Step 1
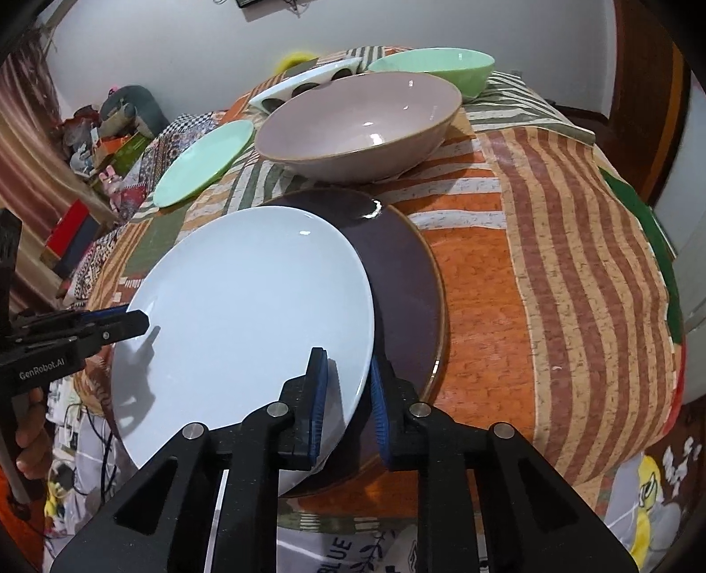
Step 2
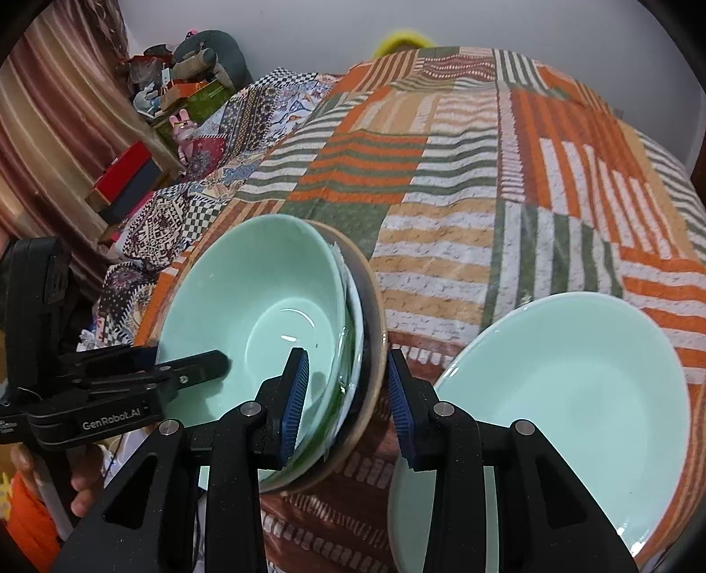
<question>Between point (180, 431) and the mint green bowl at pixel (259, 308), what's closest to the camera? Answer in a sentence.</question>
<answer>Of point (180, 431) and the mint green bowl at pixel (259, 308), the lower depth value goes to point (180, 431).</answer>
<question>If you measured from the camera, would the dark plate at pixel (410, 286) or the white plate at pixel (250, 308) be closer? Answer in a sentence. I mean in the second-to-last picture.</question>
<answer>For the dark plate at pixel (410, 286) versus the white plate at pixel (250, 308), closer to the camera is the dark plate.</answer>
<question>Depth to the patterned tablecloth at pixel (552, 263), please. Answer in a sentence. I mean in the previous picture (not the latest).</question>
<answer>The estimated depth of the patterned tablecloth at pixel (552, 263) from the camera is 13.6cm.</answer>
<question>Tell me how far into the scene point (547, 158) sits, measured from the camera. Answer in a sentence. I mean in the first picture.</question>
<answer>The distance from the camera to point (547, 158) is 15.1cm.</answer>
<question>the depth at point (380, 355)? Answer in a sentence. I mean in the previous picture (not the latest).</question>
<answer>From where the picture was taken, point (380, 355) is about 11.0cm away.</answer>
